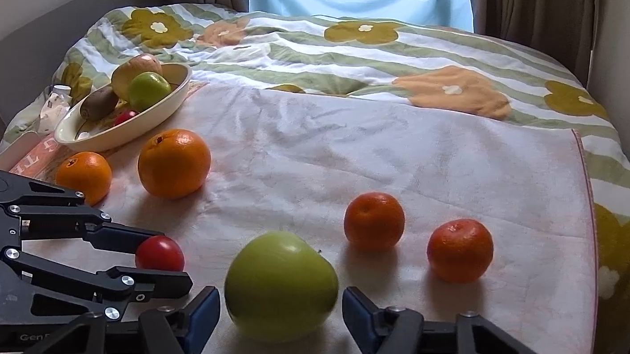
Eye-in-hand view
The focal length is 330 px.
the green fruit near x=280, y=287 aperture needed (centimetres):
4.4
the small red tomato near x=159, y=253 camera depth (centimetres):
19.0
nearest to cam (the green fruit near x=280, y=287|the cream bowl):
green fruit
